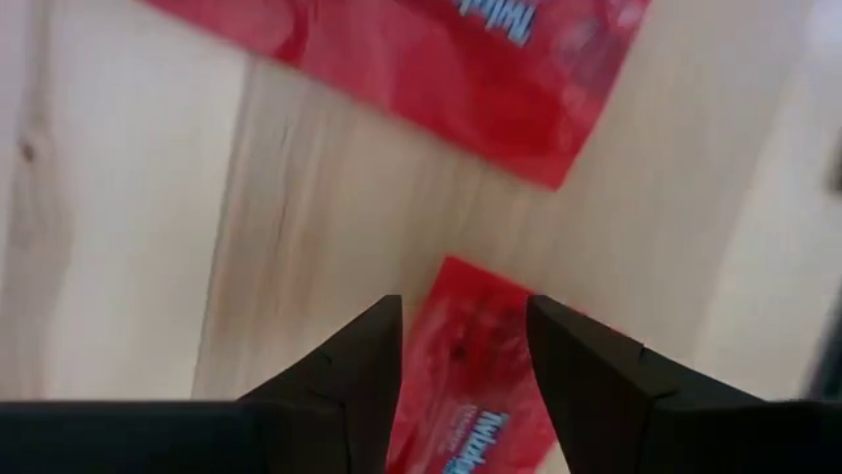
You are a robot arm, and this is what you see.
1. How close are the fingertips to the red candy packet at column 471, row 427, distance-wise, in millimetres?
37
